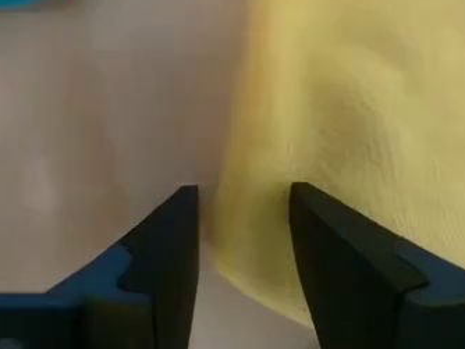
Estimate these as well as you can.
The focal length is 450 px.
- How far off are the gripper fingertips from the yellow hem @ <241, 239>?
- The distance from the fingertips to the yellow hem @ <241, 239> is 0.3 inches.
